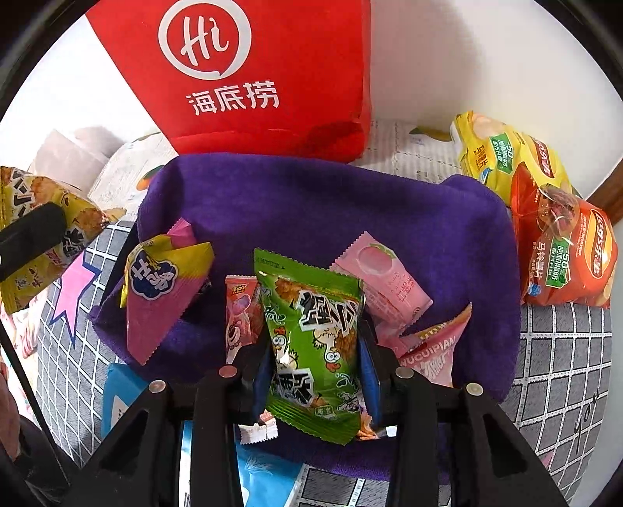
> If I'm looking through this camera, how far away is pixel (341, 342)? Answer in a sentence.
The depth of pixel (341, 342) is 9.1 centimetres.
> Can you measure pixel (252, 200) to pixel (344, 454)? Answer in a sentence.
The vector from pixel (252, 200) to pixel (344, 454) has a length of 21.5 centimetres.
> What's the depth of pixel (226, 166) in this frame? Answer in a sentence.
Along the camera's viewing axis, pixel (226, 166) is 20.5 centimetres out.
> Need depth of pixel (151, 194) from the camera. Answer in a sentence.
The estimated depth of pixel (151, 194) from the camera is 20.2 centimetres.
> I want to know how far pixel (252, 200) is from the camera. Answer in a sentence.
The range from the camera to pixel (252, 200) is 21.1 centimetres.
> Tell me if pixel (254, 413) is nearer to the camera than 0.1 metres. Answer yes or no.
Yes.
